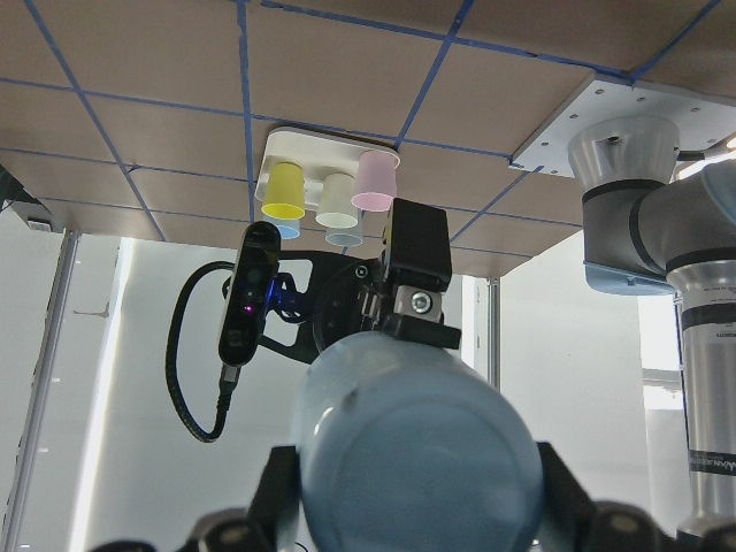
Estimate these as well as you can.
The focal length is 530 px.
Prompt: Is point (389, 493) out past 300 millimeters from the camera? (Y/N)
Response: N

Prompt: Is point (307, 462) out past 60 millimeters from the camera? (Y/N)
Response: Y

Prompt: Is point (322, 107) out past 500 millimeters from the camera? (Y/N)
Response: Y

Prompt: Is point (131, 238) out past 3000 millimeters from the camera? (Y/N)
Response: N

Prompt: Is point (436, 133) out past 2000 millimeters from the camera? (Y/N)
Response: N

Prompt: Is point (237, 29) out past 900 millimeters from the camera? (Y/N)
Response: N

